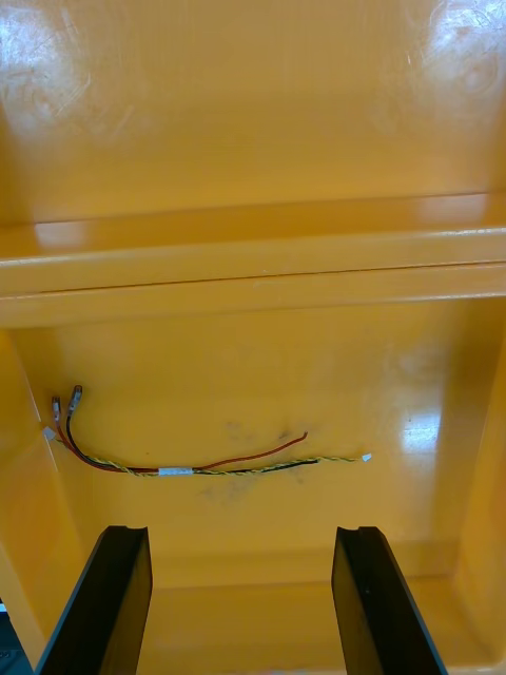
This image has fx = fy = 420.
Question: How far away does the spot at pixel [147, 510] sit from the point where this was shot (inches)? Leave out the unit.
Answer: 12.1

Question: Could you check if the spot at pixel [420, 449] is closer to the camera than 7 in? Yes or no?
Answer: No.

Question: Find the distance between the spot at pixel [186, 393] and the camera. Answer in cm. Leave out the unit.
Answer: 26.7

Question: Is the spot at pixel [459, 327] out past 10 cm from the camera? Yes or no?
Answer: Yes.

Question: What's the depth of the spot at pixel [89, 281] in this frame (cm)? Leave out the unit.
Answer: 16.8

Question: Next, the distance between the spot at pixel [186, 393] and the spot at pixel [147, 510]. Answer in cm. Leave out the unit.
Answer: 10.8

